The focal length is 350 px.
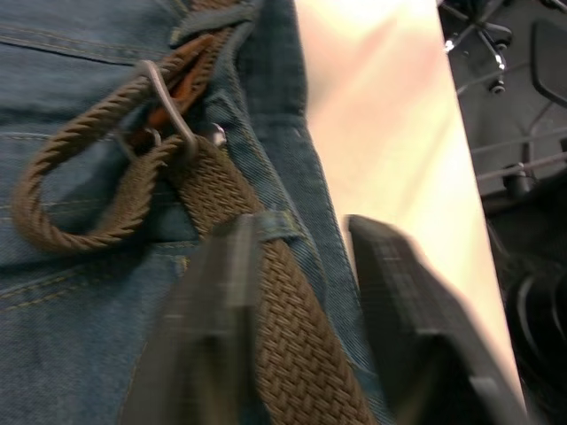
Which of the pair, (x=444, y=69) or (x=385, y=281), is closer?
(x=385, y=281)

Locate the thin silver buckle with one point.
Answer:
(169, 98)

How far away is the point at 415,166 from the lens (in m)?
0.222

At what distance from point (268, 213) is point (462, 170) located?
0.539ft

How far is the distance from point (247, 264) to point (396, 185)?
16.0 cm

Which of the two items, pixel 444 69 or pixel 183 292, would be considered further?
pixel 444 69

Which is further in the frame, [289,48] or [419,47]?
[419,47]

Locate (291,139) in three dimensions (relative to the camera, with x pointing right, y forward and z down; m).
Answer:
(0.004, 0.174, -0.036)

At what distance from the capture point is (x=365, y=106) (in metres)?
0.233

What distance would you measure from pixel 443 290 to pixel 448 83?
0.251 m

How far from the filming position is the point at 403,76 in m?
0.258

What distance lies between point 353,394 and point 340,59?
0.223 m

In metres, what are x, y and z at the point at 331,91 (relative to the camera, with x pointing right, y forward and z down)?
(0.033, 0.230, -0.079)

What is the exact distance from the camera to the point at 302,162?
168 millimetres

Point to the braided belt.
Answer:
[292, 355]

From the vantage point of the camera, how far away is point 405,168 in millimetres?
218

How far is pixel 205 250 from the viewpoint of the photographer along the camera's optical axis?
0.075 metres

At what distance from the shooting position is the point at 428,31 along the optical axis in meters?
0.288

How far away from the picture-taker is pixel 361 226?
3.49 inches
